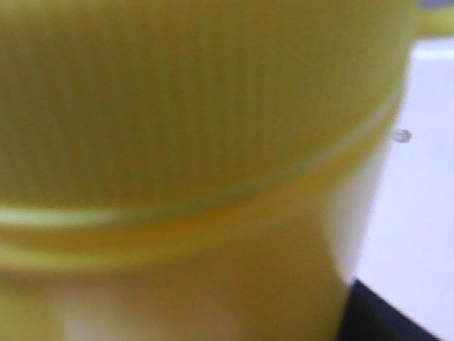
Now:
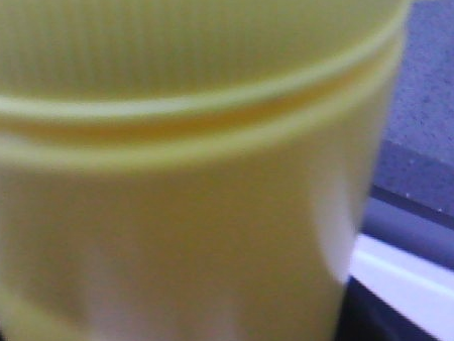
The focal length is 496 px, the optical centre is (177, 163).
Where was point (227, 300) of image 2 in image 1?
moved
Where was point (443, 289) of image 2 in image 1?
out of view
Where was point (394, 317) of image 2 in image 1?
on the gripper
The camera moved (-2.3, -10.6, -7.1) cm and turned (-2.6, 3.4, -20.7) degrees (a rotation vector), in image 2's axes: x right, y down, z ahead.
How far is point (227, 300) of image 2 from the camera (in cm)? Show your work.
Same point in image 1: it moved, so can't triangulate
Depth ≈ 6.4 cm
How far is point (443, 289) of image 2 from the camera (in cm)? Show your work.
Same point in image 1: out of view, so can't triangulate
Depth ≈ 36.7 cm
